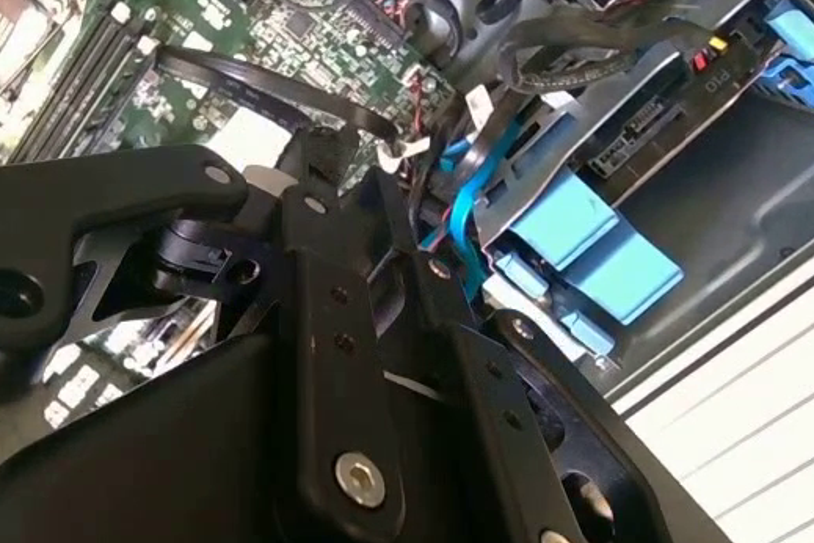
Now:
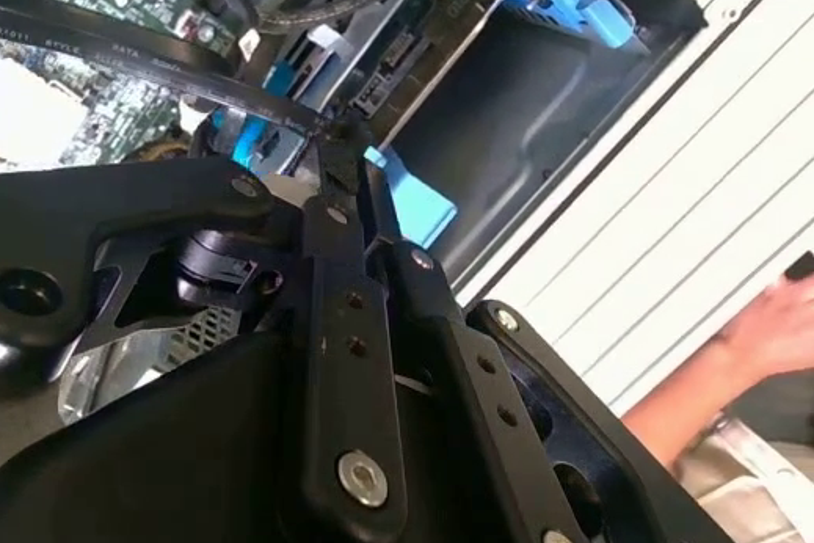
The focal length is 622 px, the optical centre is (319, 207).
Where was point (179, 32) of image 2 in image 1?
[406, 82]
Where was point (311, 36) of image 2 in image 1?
[544, 97]
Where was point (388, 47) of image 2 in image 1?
[634, 114]
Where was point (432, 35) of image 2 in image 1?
[687, 107]
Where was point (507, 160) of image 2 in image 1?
[735, 233]
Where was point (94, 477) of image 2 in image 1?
on the gripper
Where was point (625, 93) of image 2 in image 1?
out of view
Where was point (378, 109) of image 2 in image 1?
[616, 170]
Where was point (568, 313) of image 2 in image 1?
[768, 410]
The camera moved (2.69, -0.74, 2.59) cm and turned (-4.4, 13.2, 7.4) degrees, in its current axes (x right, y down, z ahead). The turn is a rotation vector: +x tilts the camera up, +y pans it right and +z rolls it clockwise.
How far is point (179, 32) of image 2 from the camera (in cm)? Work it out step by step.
Match in image 1: (406, 82)
Lens distortion: small
Corrected for the turn = (406, 82) rotated by (4.4, -13.2, -7.4) degrees = (242, 31)
Parallax in x = 242 - 179 = 63 px
Pixels from centre = 242 - 319 = -77 px
Depth = (focal length × move right - pixels from centre × move ahead) / parallax = (622 × 2.69 - (-77) × 2.59) / 63 = (1673.18 - (-199.43)) / 63 = 1872.61 / 63 = 29.7 cm
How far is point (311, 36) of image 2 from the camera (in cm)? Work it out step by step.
Match in image 1: (544, 97)
Lens distortion: small
Corrected for the turn = (544, 97) rotated by (4.4, -13.2, -7.4) degrees = (377, 36)
Parallax in x = 377 - 311 = 66 px
Pixels from centre = 377 - 319 = 58 px
Depth = (focal length × move right - pixels from centre × move ahead) / parallax = (622 × 2.69 - 58 × 2.59) / 66 = (1673.18 - 150.22) / 66 = 1522.96 / 66 = 23.1 cm
